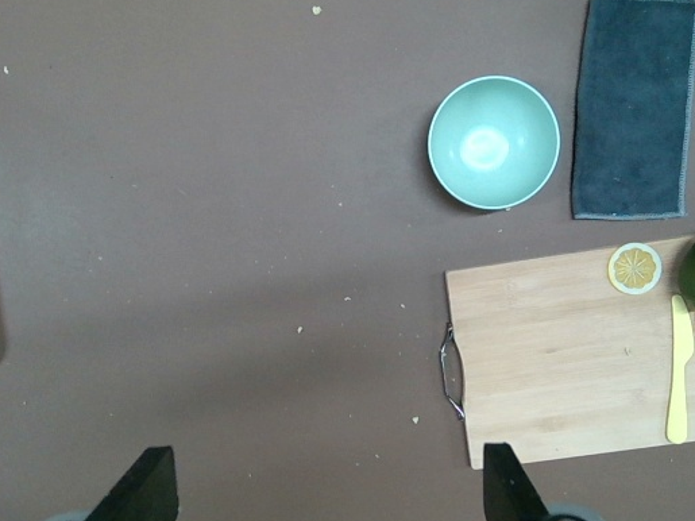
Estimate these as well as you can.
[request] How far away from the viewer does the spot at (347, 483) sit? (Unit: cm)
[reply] 62.2 centimeters
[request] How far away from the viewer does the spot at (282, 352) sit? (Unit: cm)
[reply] 61.0 centimeters
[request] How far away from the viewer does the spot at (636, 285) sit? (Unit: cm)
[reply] 56.8 centimeters
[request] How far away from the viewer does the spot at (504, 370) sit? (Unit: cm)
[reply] 58.7 centimeters
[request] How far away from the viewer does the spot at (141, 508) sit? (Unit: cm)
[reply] 12.7 centimeters
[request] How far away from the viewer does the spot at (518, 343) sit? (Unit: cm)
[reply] 58.3 centimeters
